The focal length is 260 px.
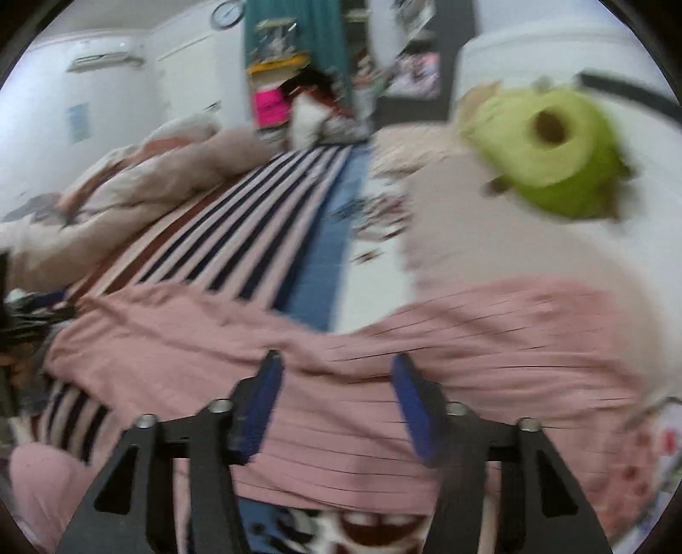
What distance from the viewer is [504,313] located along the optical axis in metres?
0.19

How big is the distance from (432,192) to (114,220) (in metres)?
0.85

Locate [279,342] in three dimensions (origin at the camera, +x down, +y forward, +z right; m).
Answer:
(0.056, 0.269, -0.058)

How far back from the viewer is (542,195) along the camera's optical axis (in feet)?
1.04

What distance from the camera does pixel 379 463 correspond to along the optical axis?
0.516ft

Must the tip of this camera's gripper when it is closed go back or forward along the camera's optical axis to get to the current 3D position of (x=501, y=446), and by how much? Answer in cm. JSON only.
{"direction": "back", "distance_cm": 7.3}

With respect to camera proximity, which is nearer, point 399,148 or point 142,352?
point 142,352

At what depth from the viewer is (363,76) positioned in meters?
2.10

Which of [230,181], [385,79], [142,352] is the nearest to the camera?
[142,352]

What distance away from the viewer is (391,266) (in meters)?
0.40

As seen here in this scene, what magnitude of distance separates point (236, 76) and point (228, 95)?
26.1 centimetres

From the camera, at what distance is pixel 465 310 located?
21.6 centimetres

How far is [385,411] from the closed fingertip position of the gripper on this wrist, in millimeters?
78

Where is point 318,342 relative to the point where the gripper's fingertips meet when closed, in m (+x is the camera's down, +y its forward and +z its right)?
(0.016, 0.125, -0.017)

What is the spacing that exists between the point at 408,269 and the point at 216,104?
3333 millimetres

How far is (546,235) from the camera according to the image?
0.890ft

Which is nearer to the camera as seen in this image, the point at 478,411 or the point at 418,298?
the point at 478,411

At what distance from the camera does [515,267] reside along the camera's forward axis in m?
0.24

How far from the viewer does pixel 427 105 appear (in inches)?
41.66

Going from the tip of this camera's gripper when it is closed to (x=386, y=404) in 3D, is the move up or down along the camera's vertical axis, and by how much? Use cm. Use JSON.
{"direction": "down", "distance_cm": 4.8}

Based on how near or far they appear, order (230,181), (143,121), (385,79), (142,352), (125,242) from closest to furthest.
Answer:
1. (142,352)
2. (125,242)
3. (230,181)
4. (385,79)
5. (143,121)

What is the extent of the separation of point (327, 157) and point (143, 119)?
9.696ft

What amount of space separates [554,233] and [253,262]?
498 mm

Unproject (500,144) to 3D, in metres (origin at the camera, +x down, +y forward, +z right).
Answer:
(-0.287, 0.381, 0.327)

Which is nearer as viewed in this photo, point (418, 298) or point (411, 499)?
point (411, 499)

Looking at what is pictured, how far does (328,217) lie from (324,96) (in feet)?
5.62

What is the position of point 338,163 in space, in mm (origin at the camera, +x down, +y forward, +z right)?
(-478, 916, 14)
